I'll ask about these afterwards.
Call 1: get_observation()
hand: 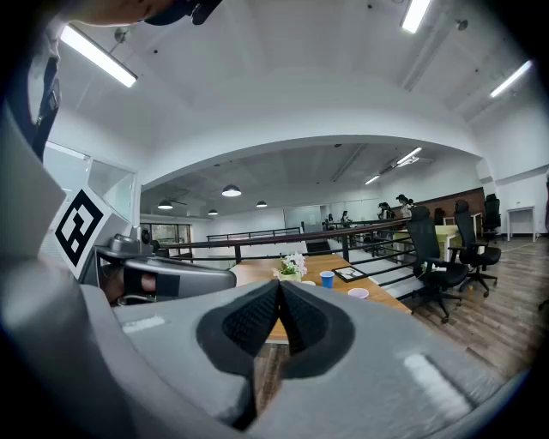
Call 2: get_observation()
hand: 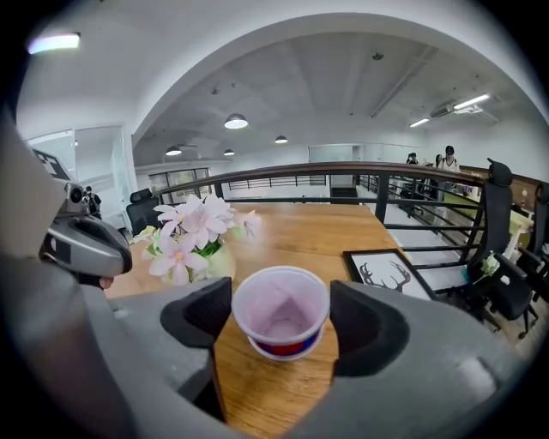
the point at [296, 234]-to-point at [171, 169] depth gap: 4.09 m.
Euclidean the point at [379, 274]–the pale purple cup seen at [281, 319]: 0.23 m.
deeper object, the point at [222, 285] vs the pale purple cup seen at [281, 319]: The pale purple cup seen at [281, 319].
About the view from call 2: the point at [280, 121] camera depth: 4.47 m.
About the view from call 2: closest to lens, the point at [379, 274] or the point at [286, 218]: The point at [379, 274].
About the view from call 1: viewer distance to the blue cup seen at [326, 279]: 0.61 m.
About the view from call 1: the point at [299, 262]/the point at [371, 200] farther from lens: The point at [371, 200].
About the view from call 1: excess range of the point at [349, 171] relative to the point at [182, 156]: 3.39 m.
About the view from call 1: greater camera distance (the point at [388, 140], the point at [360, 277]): The point at [388, 140].
